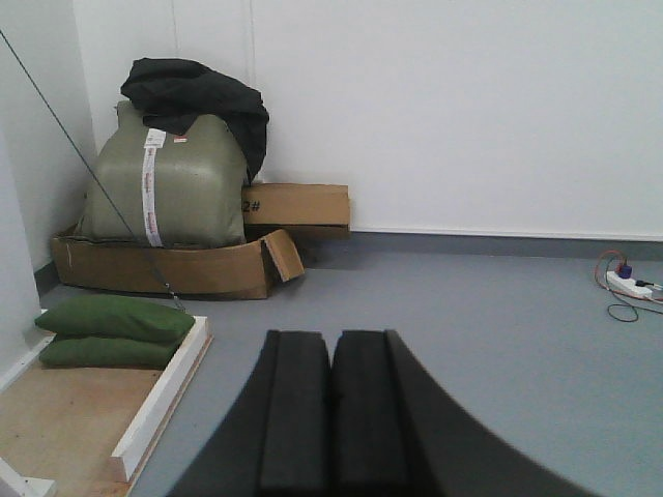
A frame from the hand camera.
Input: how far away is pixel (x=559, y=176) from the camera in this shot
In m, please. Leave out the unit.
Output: 2.30
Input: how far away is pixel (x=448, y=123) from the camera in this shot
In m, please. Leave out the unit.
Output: 2.27
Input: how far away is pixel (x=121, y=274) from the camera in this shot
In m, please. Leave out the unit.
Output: 2.02
